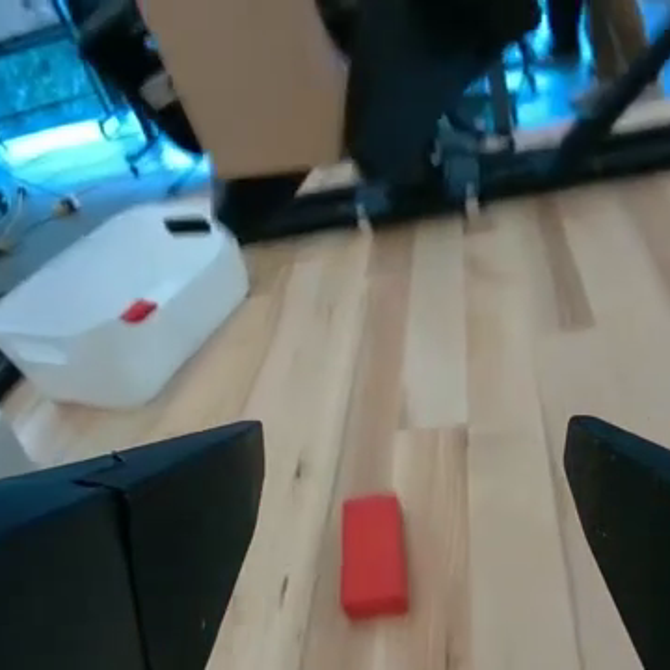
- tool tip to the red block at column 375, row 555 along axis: 14.3 cm
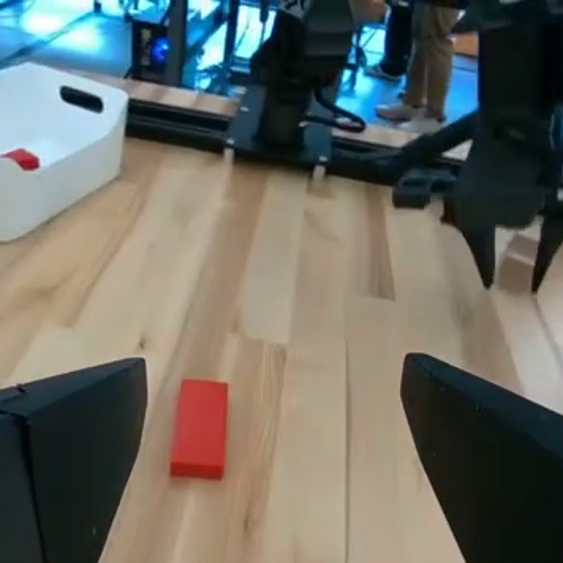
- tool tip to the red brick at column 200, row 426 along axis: 16.0 cm
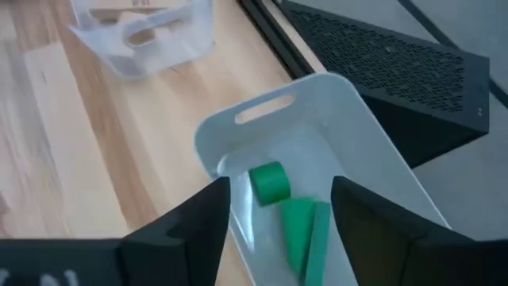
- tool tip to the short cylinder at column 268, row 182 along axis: 10.7 cm
